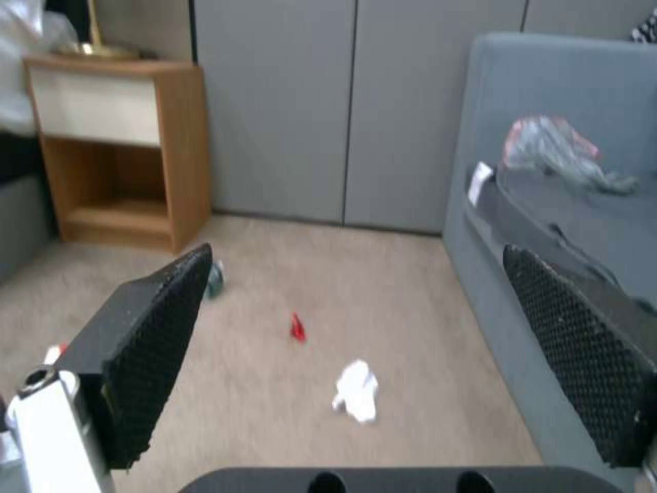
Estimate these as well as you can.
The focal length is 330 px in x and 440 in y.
camera depth of the white tissue wad: 69.9 centimetres
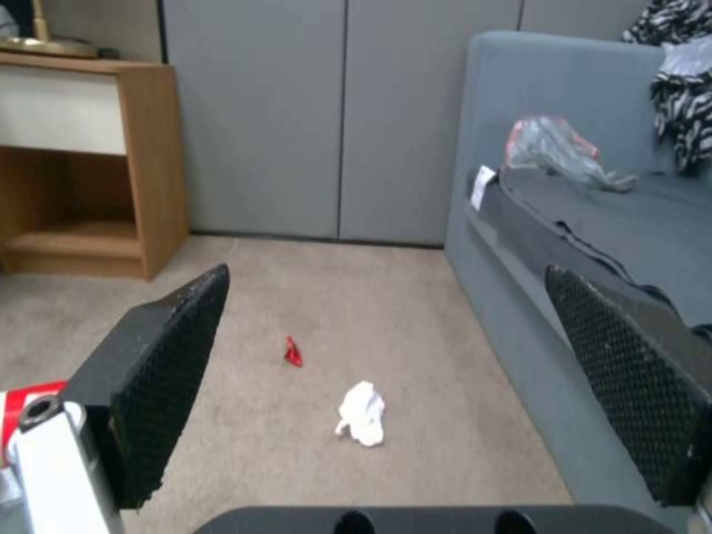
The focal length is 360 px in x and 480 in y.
camera depth of the wooden nightstand: 130.6 centimetres
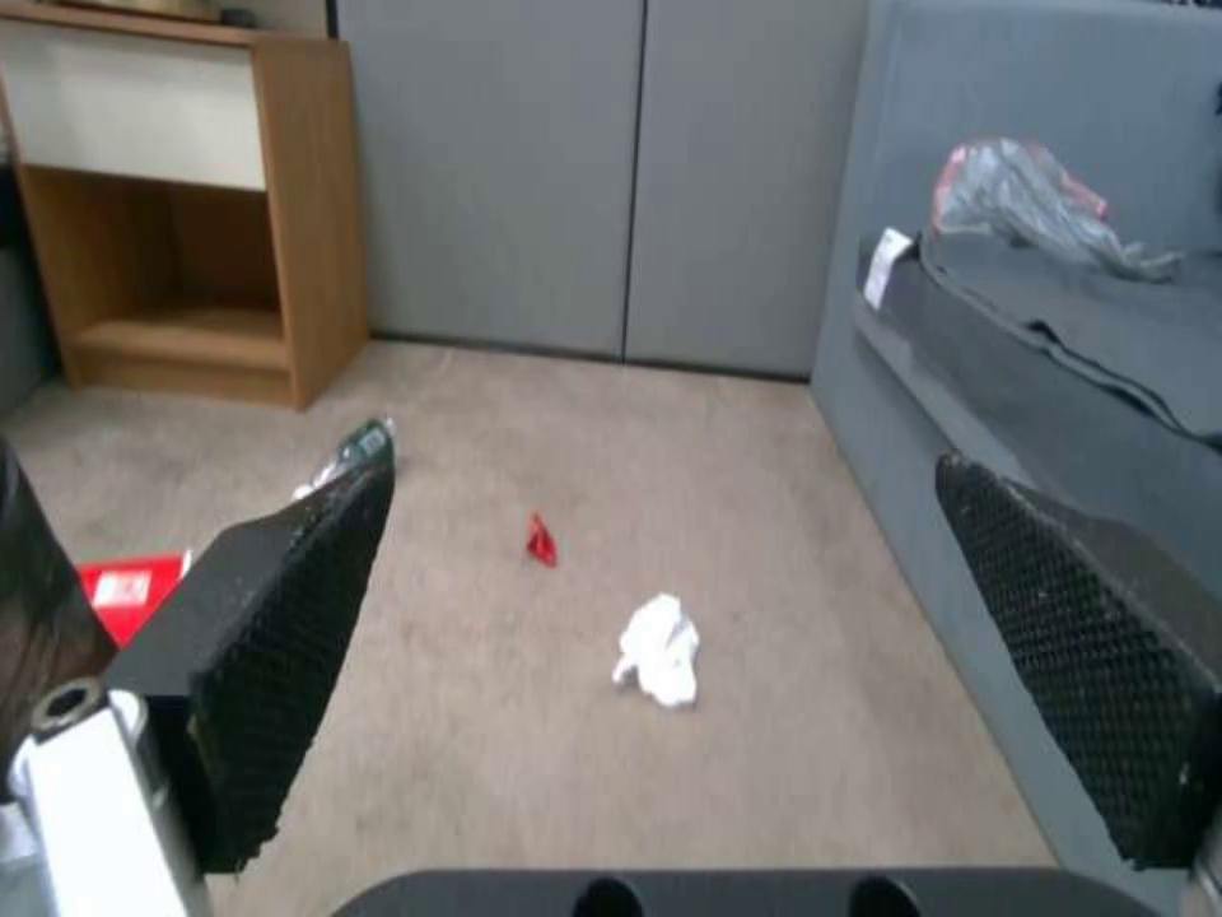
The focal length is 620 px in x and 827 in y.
camera depth of the white tissue wad: 67.0 centimetres
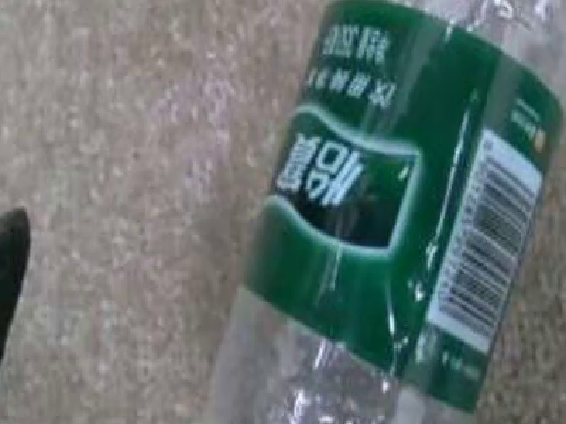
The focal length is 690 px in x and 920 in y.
camera depth of the green label at (421,133): 14.1 centimetres
